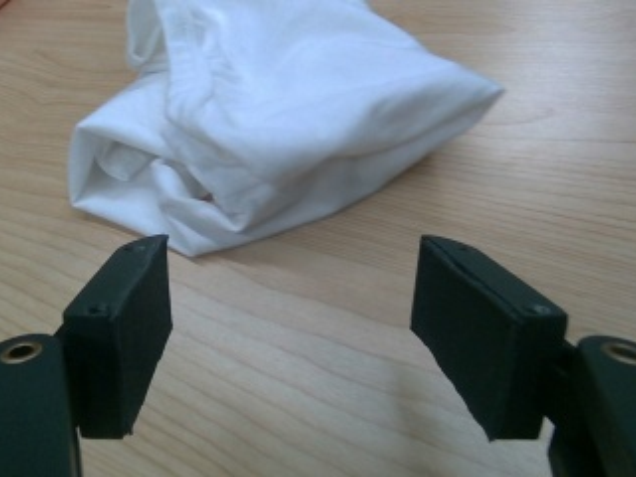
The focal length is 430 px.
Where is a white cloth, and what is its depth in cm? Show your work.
Position in the image: (289, 102)
Endpoints: (76, 128), (468, 128)
Apparent size = 468 − 76 = 392 px
True size ≈ 15.6 cm
Distance = focal length × true size / apparent size = 430 × 15.6 / 392 = 17.1 cm
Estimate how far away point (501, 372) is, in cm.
7.1
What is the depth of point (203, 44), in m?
0.192
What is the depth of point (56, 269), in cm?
17.6
